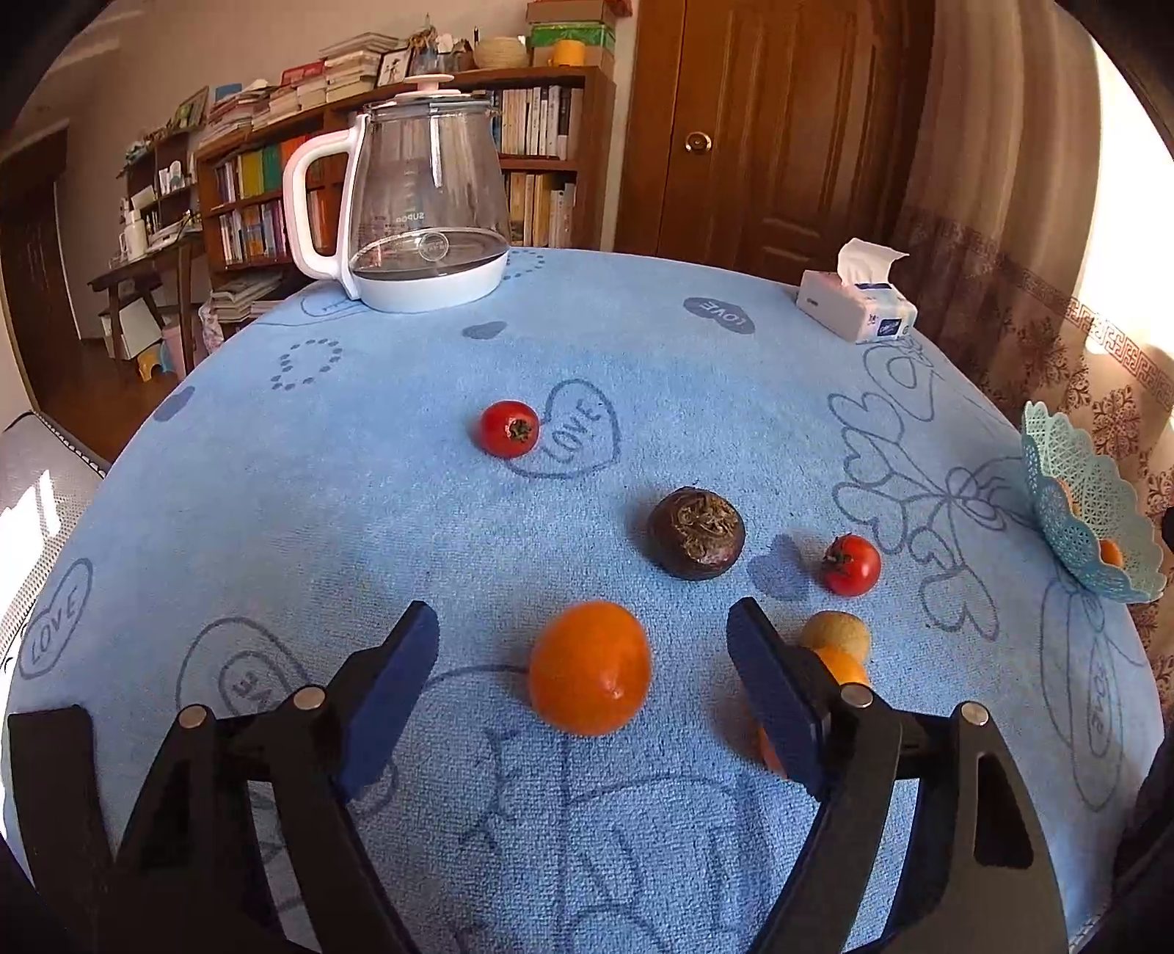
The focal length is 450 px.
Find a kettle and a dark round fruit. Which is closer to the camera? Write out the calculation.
Kettle: at (422, 216), depth ≈ 30.2 cm
Dark round fruit: at (695, 528), depth ≈ 17.1 cm
Depths: 17.1 < 30.2
Closer: dark round fruit
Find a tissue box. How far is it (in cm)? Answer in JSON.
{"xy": [862, 312], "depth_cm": 36.3}
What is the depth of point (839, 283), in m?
0.382
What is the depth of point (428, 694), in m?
0.132
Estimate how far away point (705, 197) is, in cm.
107.4
